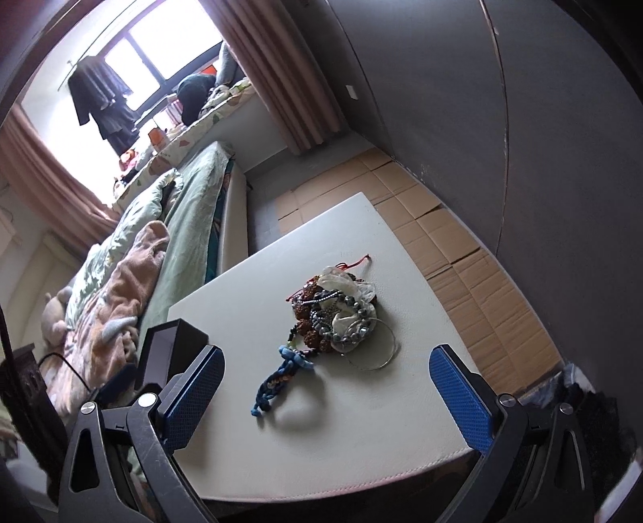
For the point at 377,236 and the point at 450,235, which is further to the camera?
the point at 450,235

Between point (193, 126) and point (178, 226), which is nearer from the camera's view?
point (178, 226)

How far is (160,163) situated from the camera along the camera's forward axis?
1371 millimetres

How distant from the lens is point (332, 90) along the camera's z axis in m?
1.31

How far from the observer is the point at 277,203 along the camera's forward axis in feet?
4.47

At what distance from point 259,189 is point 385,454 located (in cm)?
168.4

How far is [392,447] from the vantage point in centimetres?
16.8

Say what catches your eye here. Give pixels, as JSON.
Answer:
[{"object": "box", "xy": [169, 354]}, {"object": "thin metal bangle", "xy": [376, 346]}]

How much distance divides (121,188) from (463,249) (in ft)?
8.06

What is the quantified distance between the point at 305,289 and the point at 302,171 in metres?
1.36

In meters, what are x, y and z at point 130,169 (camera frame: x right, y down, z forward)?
(-1.899, -1.049, 1.677)

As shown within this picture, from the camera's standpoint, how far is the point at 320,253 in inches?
13.18

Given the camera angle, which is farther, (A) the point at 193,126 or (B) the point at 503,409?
(A) the point at 193,126

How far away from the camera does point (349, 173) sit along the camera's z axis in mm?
1236

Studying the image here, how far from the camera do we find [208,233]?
30.48 inches

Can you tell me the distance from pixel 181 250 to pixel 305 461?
24.01 inches

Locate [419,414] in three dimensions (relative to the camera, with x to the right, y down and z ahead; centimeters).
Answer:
(7.9, 11.6, 17.5)

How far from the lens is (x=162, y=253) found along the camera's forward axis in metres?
0.60
